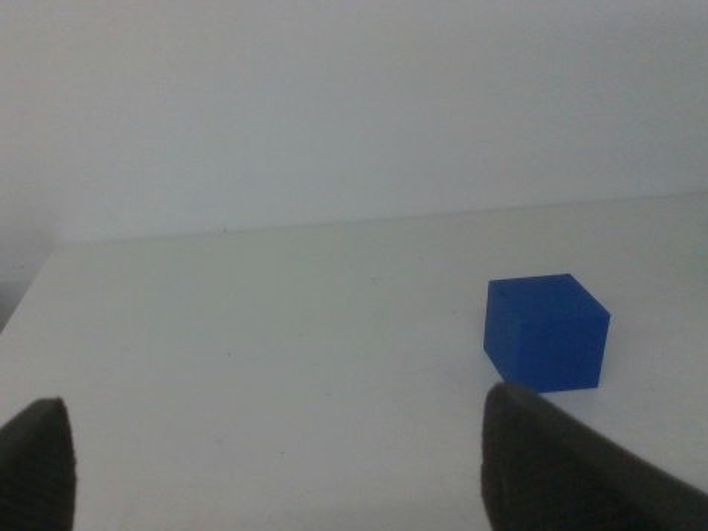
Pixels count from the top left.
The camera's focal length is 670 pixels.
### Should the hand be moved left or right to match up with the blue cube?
right

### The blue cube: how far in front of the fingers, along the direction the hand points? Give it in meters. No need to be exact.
0.24m

